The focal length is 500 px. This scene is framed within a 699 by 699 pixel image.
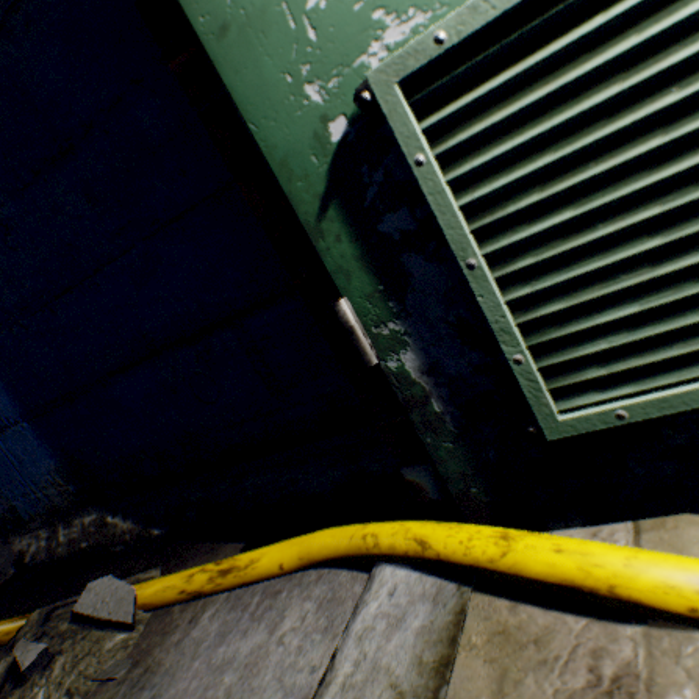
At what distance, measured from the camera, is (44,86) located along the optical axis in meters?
1.42

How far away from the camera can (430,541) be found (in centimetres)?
99

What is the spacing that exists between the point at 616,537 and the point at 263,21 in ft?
3.31

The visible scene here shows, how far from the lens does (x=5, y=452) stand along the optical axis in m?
2.41

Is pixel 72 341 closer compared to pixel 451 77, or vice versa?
pixel 451 77

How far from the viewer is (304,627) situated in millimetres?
1131

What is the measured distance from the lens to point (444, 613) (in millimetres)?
904

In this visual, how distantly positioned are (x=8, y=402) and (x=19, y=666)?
1087 mm

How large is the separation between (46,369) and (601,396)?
1.95 metres

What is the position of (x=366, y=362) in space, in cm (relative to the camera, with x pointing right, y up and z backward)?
(4, -2, -92)

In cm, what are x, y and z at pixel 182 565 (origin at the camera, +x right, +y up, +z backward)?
(-51, -66, -173)

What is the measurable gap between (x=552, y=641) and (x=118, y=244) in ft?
4.86

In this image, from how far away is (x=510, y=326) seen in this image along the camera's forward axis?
29.6 inches

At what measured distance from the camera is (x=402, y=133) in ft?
2.27

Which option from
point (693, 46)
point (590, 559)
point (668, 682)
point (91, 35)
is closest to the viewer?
point (693, 46)

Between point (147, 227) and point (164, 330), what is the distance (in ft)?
1.08

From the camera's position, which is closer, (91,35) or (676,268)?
(676,268)

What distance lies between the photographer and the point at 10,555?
2.63 metres

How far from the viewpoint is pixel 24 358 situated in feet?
6.68

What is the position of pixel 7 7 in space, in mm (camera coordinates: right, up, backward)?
(-899, 916, -1353)

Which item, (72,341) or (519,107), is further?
(72,341)

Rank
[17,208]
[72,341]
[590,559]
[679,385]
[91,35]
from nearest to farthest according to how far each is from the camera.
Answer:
[679,385] → [590,559] → [91,35] → [17,208] → [72,341]

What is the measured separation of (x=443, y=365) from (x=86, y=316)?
1377mm
